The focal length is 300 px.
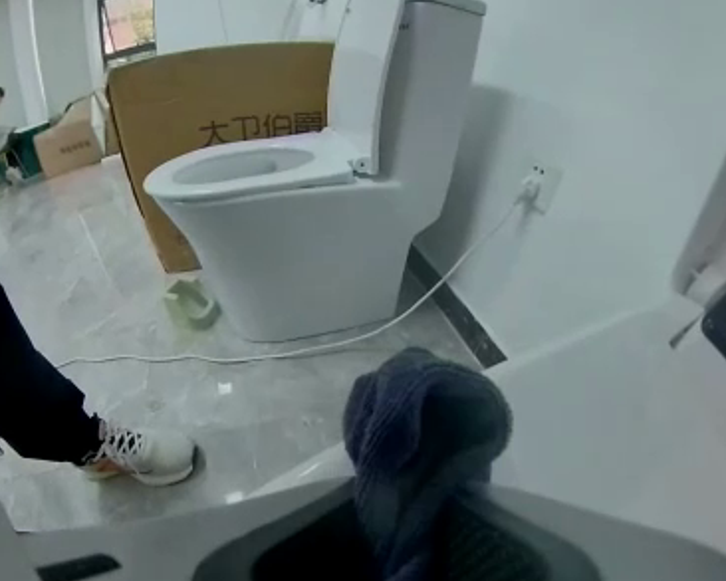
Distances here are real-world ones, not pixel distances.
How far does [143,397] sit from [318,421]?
44.0 cm

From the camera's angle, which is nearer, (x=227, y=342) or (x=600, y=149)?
(x=600, y=149)

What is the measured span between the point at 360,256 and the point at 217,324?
46.3 cm

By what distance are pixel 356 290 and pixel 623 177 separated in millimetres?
579

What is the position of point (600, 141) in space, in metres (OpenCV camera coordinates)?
(0.351, -0.242, 0.359)

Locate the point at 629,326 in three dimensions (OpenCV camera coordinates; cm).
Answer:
(16.7, 1.7, 14.4)

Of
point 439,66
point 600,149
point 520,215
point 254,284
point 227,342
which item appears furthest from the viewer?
point 227,342

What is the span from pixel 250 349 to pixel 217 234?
12.77 inches

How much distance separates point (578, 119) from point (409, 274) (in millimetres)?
675

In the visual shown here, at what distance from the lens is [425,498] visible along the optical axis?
7.9 cm

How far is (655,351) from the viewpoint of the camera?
133mm

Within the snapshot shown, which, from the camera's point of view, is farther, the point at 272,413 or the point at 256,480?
the point at 272,413

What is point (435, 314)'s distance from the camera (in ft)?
2.847

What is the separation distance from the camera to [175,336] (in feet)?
2.534

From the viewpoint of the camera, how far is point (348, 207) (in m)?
0.565

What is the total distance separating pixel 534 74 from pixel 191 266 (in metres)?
1.106

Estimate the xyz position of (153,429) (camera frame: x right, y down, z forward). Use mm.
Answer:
(-434, 265, 510)

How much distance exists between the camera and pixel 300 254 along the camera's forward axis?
2.004 feet

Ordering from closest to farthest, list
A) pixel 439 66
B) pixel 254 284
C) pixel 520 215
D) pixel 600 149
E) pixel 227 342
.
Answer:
pixel 600 149
pixel 439 66
pixel 520 215
pixel 254 284
pixel 227 342

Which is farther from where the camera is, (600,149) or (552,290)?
(552,290)

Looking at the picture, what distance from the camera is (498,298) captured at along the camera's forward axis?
0.634m

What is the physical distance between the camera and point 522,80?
47.1cm

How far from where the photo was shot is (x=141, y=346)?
0.740m
